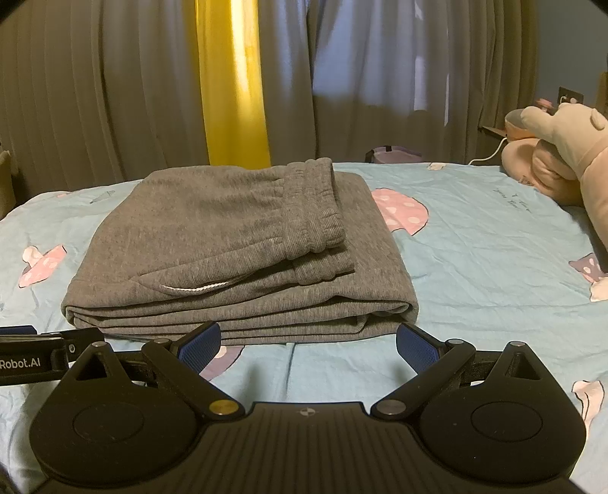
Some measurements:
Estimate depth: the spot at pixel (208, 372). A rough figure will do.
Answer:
19 cm
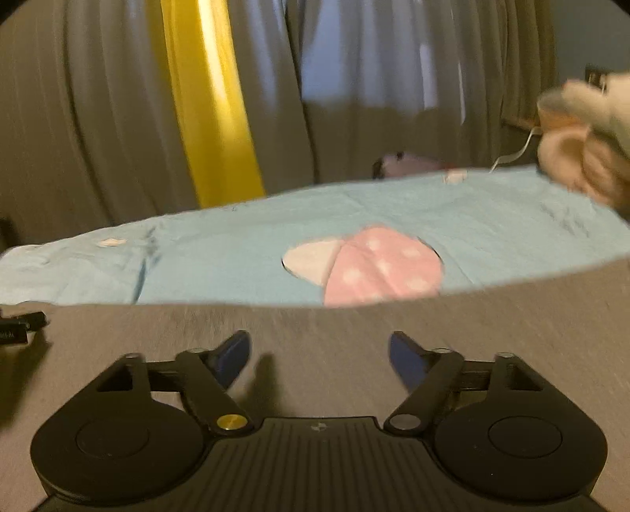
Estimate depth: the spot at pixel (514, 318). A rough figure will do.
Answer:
15 cm
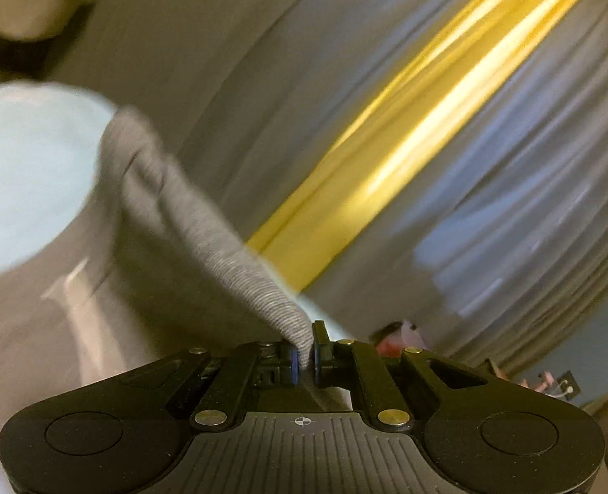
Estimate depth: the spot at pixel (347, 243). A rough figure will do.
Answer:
112 cm
